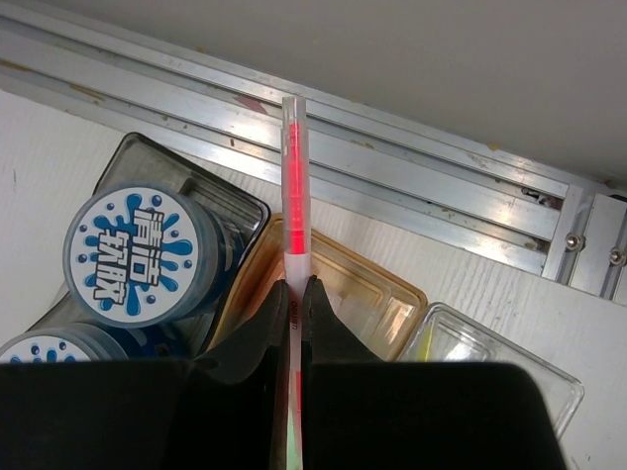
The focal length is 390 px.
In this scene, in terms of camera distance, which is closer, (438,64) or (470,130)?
(438,64)

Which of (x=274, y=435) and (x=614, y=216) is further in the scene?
(x=614, y=216)

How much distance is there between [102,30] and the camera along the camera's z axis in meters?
0.29

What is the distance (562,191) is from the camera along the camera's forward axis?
10.25 inches

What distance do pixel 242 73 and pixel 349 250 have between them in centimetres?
15.6

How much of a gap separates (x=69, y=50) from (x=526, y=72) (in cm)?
30.6

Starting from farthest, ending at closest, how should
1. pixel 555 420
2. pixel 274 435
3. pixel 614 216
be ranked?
1. pixel 614 216
2. pixel 555 420
3. pixel 274 435

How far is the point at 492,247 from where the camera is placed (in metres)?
0.26

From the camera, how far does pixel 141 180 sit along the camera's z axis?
0.18m

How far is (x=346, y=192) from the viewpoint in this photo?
10.41 inches

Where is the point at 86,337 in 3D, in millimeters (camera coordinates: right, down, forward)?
(-99, 45, 169)

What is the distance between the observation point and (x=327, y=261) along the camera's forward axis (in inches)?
9.28

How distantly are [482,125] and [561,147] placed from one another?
0.173ft

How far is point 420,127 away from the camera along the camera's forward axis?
0.28 metres

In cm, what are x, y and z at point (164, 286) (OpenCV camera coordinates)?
(-6.1, 2.1, 16.1)

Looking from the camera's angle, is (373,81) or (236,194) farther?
(373,81)

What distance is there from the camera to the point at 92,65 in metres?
0.28

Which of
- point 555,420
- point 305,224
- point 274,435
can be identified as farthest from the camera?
point 555,420

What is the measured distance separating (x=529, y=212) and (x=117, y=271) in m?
0.25

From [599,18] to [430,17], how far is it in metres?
0.07

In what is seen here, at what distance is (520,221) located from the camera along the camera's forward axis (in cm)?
25.9

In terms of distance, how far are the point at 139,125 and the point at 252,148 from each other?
0.08 meters

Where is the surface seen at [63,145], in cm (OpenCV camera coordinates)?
(-16.2, -5.8, 25.2)
